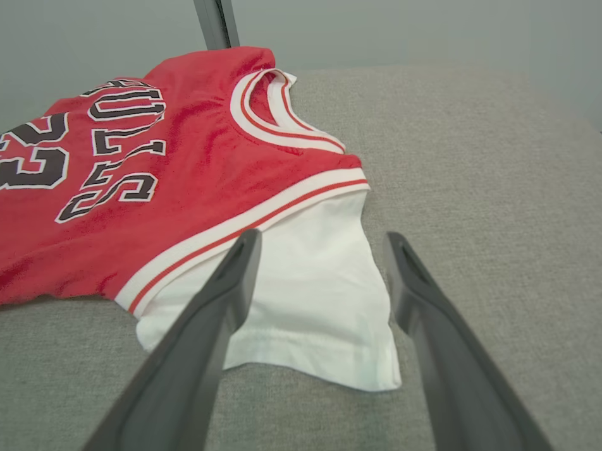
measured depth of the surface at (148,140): 246 millimeters
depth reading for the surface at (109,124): 257 millimeters
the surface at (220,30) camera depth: 587 millimeters
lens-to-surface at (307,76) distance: 356 millimeters
